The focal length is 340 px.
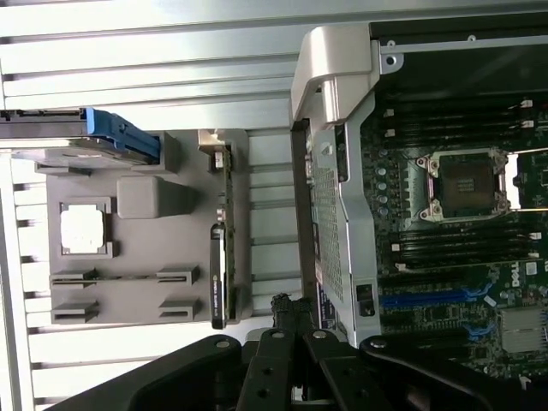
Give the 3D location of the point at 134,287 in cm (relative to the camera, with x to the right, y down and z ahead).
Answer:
(-15.1, 8.5, 36.6)

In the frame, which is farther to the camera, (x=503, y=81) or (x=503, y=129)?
(x=503, y=129)

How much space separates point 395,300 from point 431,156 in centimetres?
15.7

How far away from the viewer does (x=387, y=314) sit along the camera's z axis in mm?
358

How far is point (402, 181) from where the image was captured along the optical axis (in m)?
0.352

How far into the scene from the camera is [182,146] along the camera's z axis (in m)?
0.365

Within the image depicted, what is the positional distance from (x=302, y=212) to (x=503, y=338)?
256mm

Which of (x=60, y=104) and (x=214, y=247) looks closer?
(x=214, y=247)

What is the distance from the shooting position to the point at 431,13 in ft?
1.203

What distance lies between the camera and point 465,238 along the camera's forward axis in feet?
1.163

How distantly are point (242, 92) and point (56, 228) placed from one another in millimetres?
248

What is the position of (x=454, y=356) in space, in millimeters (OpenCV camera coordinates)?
(196, 159, 360)

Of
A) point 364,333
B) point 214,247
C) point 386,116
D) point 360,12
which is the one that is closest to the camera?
point 364,333

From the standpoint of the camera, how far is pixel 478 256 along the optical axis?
354 mm

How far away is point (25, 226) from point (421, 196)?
0.434 metres

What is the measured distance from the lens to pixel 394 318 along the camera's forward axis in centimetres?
35.8

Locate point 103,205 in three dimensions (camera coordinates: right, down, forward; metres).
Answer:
(-0.178, -0.005, 0.351)

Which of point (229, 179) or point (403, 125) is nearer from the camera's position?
point (229, 179)

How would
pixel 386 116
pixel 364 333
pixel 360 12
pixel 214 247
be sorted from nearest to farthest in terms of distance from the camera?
pixel 364 333 < pixel 214 247 < pixel 386 116 < pixel 360 12

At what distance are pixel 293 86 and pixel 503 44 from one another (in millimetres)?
151

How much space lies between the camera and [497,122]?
352mm

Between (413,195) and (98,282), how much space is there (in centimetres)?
35.1

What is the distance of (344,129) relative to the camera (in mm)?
219
